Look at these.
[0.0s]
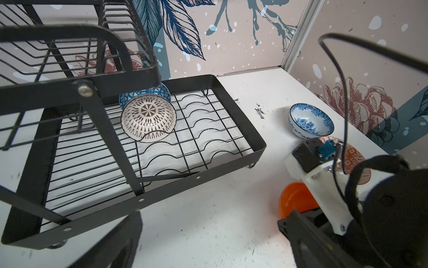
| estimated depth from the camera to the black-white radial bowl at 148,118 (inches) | 14.7 |
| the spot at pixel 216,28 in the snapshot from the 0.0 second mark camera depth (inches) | 20.7 |
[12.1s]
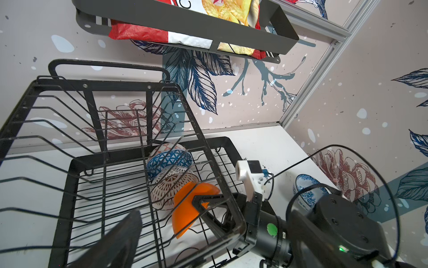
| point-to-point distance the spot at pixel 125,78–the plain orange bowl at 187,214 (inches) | 14.0 |
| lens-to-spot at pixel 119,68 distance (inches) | 15.1 |
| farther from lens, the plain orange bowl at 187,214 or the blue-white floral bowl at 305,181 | blue-white floral bowl |
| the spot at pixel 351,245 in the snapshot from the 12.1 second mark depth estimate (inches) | 5.8 |
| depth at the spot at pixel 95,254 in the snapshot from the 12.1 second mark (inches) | 2.5 |
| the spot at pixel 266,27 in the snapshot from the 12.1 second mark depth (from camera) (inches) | 16.4 |
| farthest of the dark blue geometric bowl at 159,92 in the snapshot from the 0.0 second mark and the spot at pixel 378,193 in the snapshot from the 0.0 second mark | dark blue geometric bowl at 159,92 in the snapshot from the 0.0 second mark |
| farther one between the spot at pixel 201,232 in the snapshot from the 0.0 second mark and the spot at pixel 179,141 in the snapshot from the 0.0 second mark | spot at pixel 179,141 in the snapshot from the 0.0 second mark |
